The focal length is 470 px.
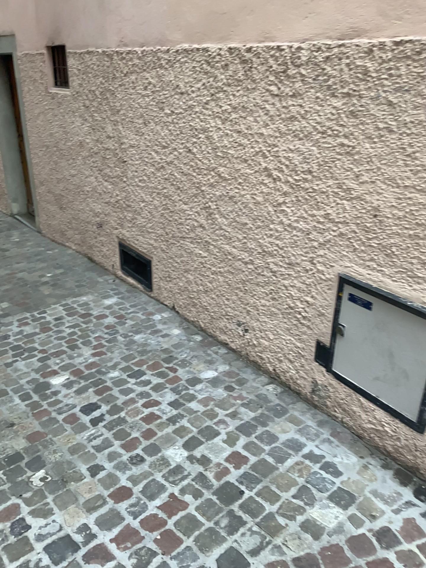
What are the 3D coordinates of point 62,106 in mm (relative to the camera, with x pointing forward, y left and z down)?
(4305, 1365, -1559)

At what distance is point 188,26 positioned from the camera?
8.26 ft

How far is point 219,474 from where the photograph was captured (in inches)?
80.3

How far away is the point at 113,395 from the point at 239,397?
70 centimetres

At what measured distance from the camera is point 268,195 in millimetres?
2479

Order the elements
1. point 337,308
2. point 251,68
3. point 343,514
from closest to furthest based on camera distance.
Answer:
point 343,514 < point 337,308 < point 251,68

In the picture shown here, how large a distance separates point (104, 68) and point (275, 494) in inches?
126

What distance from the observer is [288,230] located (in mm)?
2404

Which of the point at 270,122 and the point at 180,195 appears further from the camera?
the point at 180,195

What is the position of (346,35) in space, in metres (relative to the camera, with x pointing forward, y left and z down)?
(1.89, -0.54, -0.97)

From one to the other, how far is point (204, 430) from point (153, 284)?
1.61 m

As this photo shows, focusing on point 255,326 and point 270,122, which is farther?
point 255,326

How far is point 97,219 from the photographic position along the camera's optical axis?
427 centimetres

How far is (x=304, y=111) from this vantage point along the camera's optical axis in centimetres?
213

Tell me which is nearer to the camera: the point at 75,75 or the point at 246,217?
the point at 246,217

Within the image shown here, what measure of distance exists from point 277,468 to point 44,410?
125cm

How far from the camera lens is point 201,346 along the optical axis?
10.4 feet

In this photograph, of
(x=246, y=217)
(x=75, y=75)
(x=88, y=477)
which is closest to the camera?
(x=88, y=477)

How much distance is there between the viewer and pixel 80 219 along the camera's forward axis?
4.53 meters

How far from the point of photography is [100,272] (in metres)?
4.51

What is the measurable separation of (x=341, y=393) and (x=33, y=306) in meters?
2.63

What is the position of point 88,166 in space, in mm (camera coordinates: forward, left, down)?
(4133, 1078, -973)

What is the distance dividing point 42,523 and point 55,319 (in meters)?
1.98
